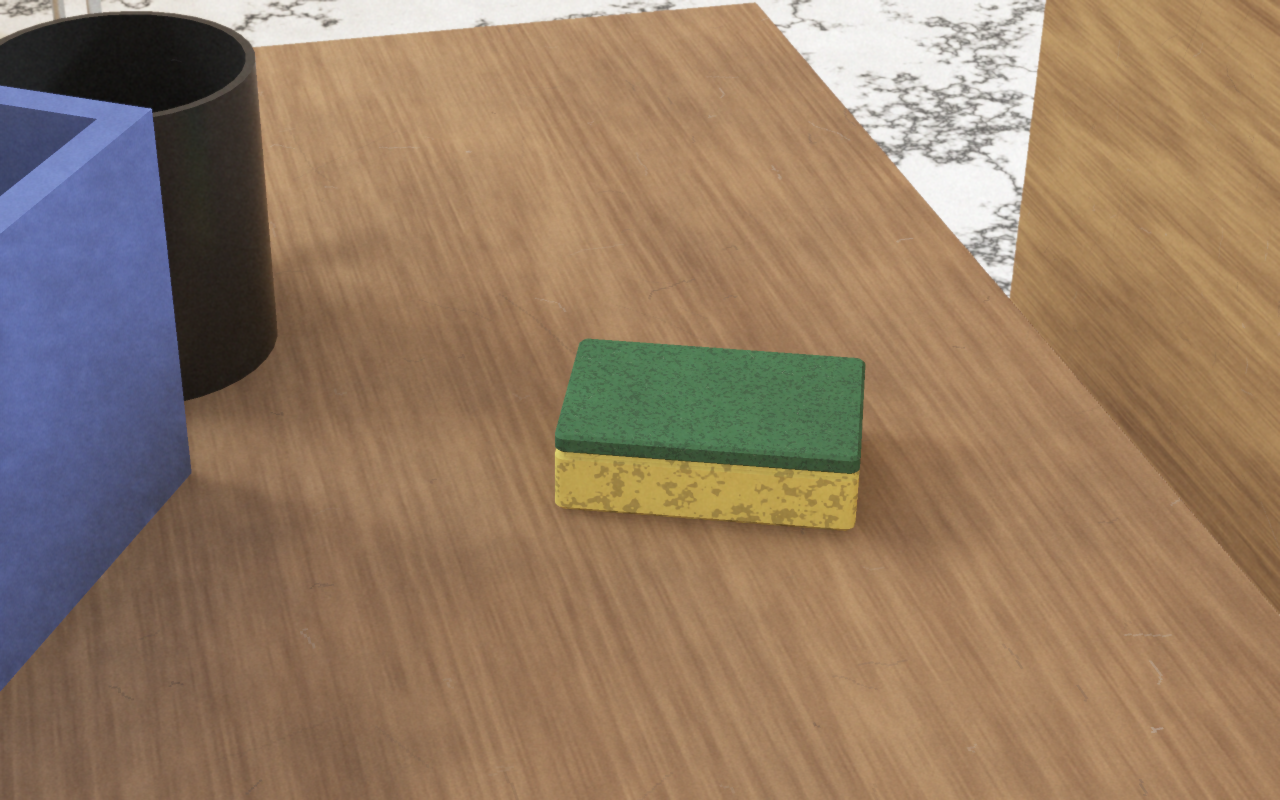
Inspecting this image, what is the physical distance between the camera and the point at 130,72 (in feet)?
2.37

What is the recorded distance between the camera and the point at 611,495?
0.64 m

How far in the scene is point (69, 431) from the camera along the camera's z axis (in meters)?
0.59

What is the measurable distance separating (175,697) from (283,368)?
0.549 feet

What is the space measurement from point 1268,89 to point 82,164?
49.7 cm

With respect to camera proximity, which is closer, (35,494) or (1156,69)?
(35,494)

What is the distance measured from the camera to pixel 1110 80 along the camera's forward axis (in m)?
1.00

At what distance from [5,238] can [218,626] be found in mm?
125

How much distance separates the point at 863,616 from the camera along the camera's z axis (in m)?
0.61

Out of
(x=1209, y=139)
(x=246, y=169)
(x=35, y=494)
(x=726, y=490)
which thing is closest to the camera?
(x=35, y=494)

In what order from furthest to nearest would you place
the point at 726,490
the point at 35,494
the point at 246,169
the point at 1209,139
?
the point at 1209,139, the point at 246,169, the point at 726,490, the point at 35,494

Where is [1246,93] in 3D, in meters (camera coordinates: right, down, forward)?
(0.245, -0.124, 0.883)

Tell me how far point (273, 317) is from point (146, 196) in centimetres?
12.4

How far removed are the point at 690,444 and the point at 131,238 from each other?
16.7 centimetres

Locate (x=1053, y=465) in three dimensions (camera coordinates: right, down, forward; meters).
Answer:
(0.127, 0.020, 0.675)

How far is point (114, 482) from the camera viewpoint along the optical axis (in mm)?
616

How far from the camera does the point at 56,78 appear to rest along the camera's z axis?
714 millimetres

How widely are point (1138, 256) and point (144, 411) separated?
1.715ft

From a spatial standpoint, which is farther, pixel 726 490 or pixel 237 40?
pixel 237 40

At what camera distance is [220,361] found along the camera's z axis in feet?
2.29

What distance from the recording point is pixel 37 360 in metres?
0.56

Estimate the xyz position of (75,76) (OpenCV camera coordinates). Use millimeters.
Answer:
(-185, -106, 717)
